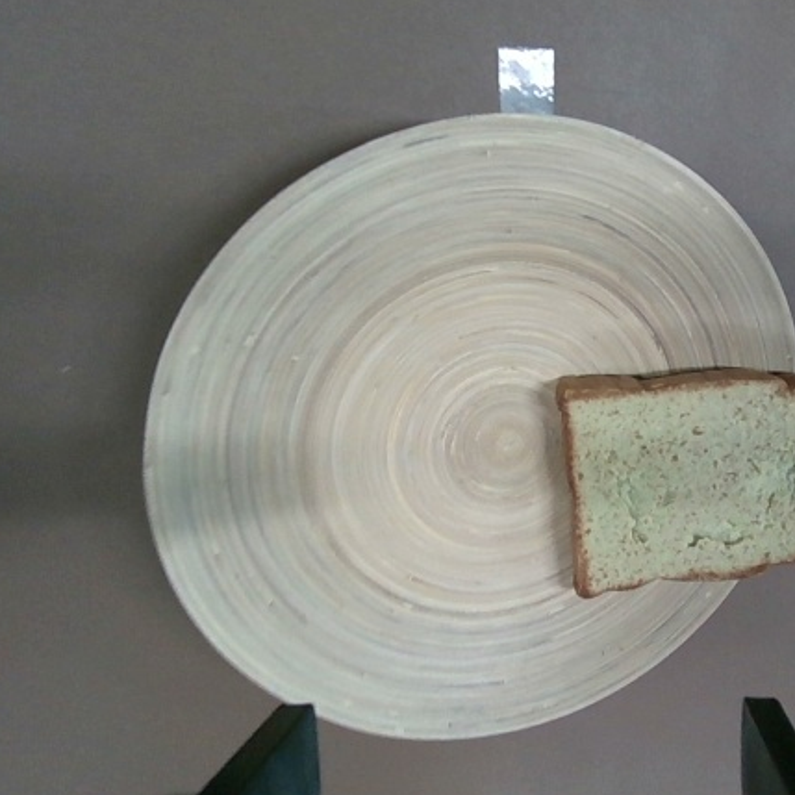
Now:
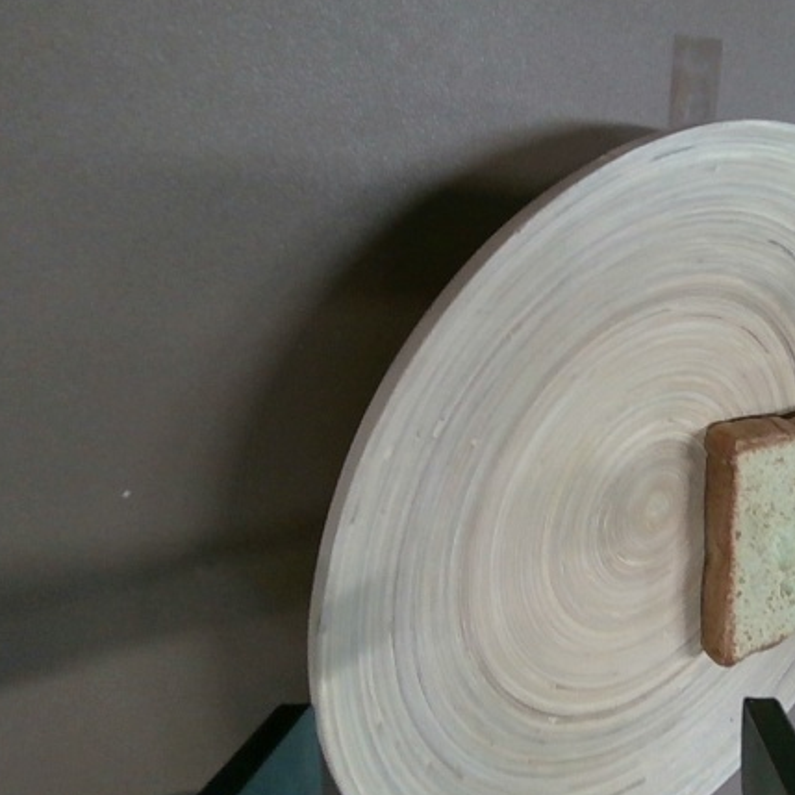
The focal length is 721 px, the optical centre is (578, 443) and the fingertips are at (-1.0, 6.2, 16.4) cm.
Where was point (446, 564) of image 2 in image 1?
[283, 449]
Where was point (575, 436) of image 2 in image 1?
[408, 368]
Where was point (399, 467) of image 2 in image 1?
[212, 363]
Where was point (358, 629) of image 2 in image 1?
[189, 476]
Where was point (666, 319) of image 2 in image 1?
[488, 279]
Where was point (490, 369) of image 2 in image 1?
[294, 302]
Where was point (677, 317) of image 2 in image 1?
[501, 278]
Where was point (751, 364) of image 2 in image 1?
[600, 326]
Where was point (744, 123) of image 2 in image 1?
[496, 116]
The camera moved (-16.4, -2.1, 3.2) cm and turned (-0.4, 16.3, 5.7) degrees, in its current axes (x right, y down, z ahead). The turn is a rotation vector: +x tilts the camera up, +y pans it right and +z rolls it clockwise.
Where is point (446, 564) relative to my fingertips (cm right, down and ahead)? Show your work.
In image 1: (283, 449)
Lens distortion: small
With the camera's turn undone = (283, 449) rotated by (0.4, -16.3, -5.7) degrees = (6, 491)
Disparity in x = 6 - 446 = -440 px
Pixels from centre = 6 - 578 = -572 px
Depth = (focal length · move right - pixels from centre · move ahead) / disparity = (721 · (-16.4) - (-572) · 3.2) / (-440) = (-11824.4 - (-1830.4)) / (-440) = -9994 / (-440) = 22.7 cm
Right of the camera = (x - centre x) · depth / focal length = (446 - 578) · 22.7 / 721 = -4.2 cm
Down from the camera = (y - centre y) · depth / focal length = (564 - 443) · 22.7 / 721 = 3.8 cm
Offset = (right, down, depth) - fingertips = (-4.2, 3.8, 22.7) - (-1.0, 6.2, 16.4) = (-3.2, -2.4, 6.3) cm
Would closing now pinch that exact spot? no
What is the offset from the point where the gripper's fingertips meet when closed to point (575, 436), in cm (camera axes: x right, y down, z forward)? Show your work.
In image 1: (408, 368)
Lens distortion: small
With the camera's turn undone = (408, 368) rotated by (0.4, -16.3, -5.7) degrees = (161, 384)
Disparity in x = 161 - 575 = -414 px
Pixels from centre = 161 - 578 = -417 px
Depth = (focal length · move right - pixels from centre · move ahead) / disparity = (721 · (-16.4) - (-417) · 3.2) / (-414) = (-11824.4 - (-1334.4)) / (-414) = -10490 / (-414) = 25.3 cm
Right of the camera = (x - centre x) · depth / focal length = (575 - 578) · 25.3 / 721 = -0.1 cm
Down from the camera = (y - centre y) · depth / focal length = (436 - 443) · 25.3 / 721 = -0.2 cm
Offset = (right, down, depth) - fingertips = (-0.1, -0.2, 25.3) - (-1.0, 6.2, 16.4) = (0.9, -6.4, 8.9) cm
Would closing now pinch that exact spot? no
